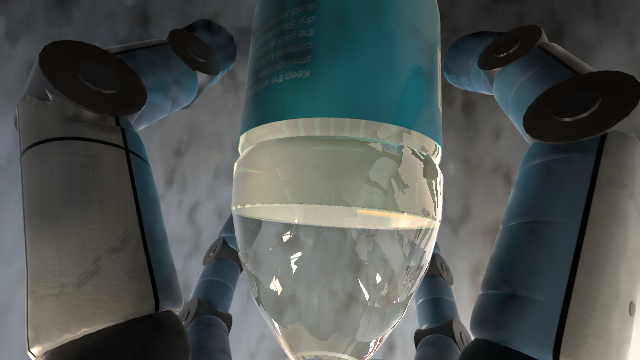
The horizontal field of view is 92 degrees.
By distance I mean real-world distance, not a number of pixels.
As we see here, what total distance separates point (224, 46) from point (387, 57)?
0.175 ft

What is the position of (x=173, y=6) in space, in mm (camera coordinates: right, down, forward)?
(-89, -106, 187)

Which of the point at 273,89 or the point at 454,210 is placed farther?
the point at 454,210

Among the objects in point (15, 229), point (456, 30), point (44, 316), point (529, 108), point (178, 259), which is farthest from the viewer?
point (456, 30)

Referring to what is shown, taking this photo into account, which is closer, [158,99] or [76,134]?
[76,134]

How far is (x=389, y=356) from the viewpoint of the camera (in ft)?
0.652

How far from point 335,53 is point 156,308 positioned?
8.6cm

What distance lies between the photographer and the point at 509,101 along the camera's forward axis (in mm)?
74

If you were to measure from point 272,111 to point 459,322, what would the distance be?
112 millimetres

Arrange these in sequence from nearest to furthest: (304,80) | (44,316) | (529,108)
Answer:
(44,316) → (529,108) → (304,80)

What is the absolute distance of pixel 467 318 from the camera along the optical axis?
182 millimetres

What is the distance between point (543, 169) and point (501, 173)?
0.146m

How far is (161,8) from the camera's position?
0.596 feet

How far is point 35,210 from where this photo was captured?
0.149ft

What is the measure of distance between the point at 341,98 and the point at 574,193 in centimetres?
6.5

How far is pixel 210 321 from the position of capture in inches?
4.70

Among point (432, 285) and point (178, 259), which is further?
point (178, 259)

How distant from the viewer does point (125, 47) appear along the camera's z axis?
0.226 feet

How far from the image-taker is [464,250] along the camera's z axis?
0.619 ft

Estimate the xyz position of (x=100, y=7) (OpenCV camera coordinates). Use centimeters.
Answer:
(-10.9, -8.6, 15.3)

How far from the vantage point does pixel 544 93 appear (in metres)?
0.064

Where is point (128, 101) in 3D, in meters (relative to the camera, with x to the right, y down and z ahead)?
(-0.038, -0.015, 0.061)

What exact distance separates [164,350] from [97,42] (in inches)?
6.60
